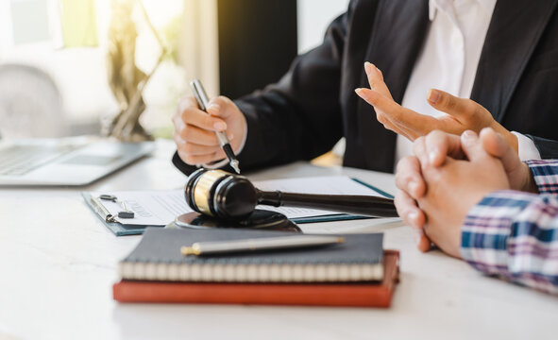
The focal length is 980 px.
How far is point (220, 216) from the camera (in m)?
0.849
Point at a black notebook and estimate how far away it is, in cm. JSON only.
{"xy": [252, 263], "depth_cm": 71.0}
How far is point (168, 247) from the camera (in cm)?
74.6
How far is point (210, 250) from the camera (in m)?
0.721
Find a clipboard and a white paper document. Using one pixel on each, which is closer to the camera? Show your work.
Clipboard: at (141, 229), depth ≈ 92.0 cm
White paper document: at (177, 204), depth ≈ 102.4 cm
Comparison: 92.0 < 102.4
Closer to the camera: clipboard
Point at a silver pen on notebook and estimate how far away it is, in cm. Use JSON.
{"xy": [258, 245], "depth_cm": 72.9}
